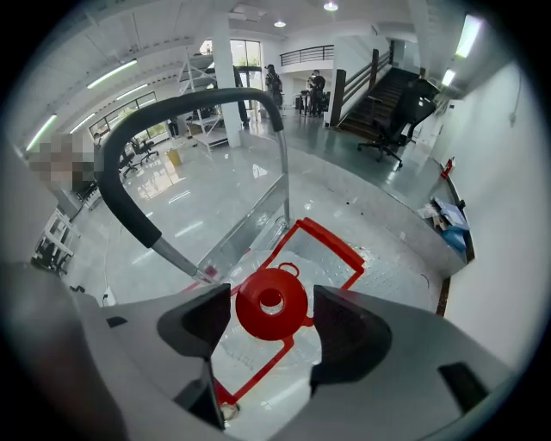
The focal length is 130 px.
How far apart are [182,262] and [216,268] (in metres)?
0.13

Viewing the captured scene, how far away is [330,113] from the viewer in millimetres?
2115

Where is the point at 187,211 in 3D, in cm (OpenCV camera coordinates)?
(-88.9, -12.4, 119.2)

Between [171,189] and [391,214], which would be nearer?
[391,214]

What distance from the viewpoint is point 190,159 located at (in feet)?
6.95

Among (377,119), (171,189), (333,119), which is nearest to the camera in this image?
(377,119)

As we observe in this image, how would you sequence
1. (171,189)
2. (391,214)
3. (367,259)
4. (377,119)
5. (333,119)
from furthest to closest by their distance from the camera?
(333,119)
(171,189)
(377,119)
(391,214)
(367,259)

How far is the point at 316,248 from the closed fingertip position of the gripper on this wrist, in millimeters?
629

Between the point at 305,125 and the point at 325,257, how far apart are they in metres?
2.87

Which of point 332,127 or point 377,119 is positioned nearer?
point 377,119

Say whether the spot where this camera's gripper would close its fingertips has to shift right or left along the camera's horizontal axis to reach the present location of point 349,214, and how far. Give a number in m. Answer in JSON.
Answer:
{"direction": "right", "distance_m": 0.698}

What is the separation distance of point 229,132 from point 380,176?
8.259 feet

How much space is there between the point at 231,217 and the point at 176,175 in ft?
5.08

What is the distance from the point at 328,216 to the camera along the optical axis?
3.544 feet

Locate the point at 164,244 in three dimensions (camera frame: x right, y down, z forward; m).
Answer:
(-0.200, 0.037, 0.194)

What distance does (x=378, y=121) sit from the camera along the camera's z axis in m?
1.05

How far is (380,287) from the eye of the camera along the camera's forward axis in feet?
1.71

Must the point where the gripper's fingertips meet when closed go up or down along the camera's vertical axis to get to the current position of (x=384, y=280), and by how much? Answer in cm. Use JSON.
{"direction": "down", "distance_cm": 24.8}

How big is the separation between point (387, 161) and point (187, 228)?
7.997 feet

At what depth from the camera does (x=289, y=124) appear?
240.8 centimetres

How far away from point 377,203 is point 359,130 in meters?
2.14

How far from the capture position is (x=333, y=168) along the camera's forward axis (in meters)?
1.15

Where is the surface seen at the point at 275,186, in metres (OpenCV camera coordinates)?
(0.004, -0.142, 0.487)

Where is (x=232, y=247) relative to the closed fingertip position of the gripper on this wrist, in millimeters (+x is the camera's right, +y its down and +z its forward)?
(-121, 20, 277)

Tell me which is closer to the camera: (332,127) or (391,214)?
(391,214)

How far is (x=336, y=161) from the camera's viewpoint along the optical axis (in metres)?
1.18

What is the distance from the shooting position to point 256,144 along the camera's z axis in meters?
1.92
